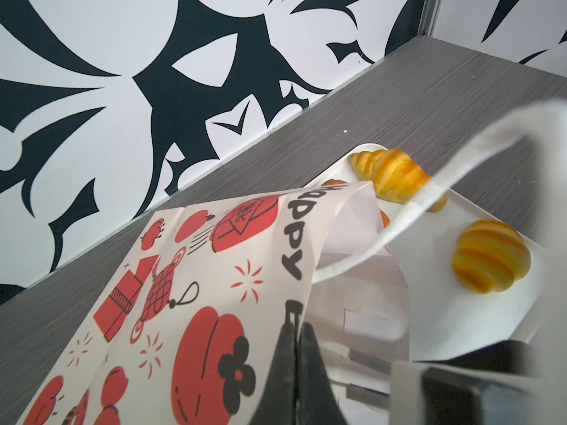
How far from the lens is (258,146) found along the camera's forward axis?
1.568 ft

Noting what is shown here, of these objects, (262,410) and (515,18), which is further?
(515,18)

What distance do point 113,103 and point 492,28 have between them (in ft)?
2.642

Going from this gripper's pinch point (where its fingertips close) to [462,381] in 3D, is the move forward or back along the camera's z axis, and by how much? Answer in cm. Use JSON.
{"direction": "back", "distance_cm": 2.7}

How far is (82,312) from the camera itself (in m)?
0.360

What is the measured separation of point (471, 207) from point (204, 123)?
449mm

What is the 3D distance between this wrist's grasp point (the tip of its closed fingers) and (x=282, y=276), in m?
0.024

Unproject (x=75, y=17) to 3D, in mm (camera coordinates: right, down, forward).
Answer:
(-241, -212, 278)

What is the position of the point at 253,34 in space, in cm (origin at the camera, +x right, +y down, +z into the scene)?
(-5.0, -28.5, 39.8)

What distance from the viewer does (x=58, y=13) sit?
0.270m

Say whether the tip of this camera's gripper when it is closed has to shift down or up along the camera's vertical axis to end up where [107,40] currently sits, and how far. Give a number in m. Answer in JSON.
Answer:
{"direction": "up", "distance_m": 0.252}

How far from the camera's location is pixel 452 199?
33.6cm

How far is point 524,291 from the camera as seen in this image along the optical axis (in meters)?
0.264

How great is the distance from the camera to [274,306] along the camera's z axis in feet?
0.332

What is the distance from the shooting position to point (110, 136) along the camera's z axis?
368mm

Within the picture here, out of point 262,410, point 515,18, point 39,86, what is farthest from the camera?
point 515,18

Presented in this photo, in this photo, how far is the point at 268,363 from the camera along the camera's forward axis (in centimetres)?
9.2

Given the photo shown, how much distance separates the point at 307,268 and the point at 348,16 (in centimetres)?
57.4

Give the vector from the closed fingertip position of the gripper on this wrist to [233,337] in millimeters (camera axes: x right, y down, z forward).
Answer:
(-26, 4, 11)

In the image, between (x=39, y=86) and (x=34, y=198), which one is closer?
(x=39, y=86)

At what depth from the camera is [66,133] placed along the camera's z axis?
0.337 metres

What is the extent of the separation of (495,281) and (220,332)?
0.296 metres

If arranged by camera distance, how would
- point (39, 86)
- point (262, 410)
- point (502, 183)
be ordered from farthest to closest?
1. point (502, 183)
2. point (39, 86)
3. point (262, 410)

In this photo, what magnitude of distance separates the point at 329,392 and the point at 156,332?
0.112m

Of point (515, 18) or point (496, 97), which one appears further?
point (515, 18)

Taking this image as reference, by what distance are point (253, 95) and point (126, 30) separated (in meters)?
0.209

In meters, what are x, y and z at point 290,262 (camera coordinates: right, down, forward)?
(0.004, 0.021, 0.107)
